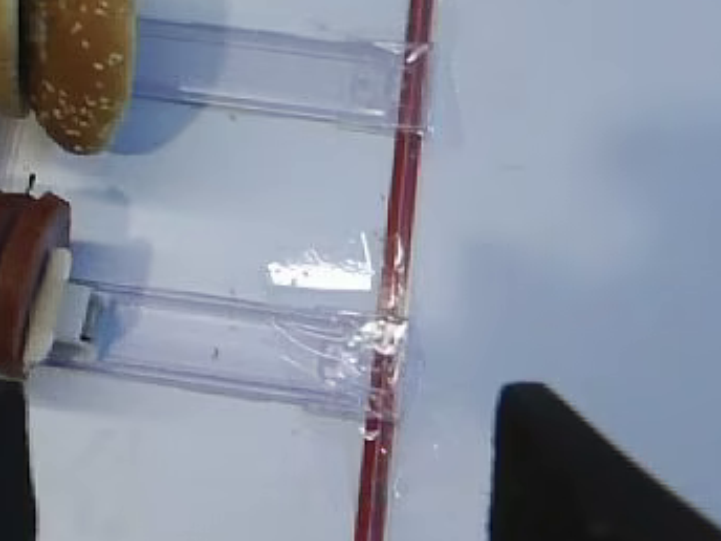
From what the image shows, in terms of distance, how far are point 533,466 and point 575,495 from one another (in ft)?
0.035

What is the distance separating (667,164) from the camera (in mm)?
422

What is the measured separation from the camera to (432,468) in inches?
15.42

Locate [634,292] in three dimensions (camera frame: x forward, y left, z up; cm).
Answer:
(41.1, -10.5, -0.8)

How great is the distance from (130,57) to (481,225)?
15.5 centimetres

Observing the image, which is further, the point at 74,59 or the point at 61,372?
the point at 61,372

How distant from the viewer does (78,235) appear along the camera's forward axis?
397 millimetres

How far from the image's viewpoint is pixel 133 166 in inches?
15.94

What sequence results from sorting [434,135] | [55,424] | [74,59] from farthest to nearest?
[434,135], [55,424], [74,59]

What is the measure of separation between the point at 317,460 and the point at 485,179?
0.129m

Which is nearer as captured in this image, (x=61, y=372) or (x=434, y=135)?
(x=61, y=372)

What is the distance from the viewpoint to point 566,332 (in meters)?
0.405

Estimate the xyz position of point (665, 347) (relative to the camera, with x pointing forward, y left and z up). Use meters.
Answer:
(0.407, -0.115, -0.028)

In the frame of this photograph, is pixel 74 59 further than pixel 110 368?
No

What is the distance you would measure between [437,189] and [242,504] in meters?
0.143

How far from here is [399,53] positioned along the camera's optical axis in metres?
0.423

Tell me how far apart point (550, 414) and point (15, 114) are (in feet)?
0.998

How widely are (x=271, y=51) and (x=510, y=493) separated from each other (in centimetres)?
33.0

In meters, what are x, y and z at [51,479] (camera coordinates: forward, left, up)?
(0.380, 0.115, -0.077)

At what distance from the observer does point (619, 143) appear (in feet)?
1.386

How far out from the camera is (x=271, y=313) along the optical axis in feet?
1.305

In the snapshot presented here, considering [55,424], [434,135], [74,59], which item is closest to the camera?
[74,59]

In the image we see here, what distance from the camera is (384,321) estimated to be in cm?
40.1
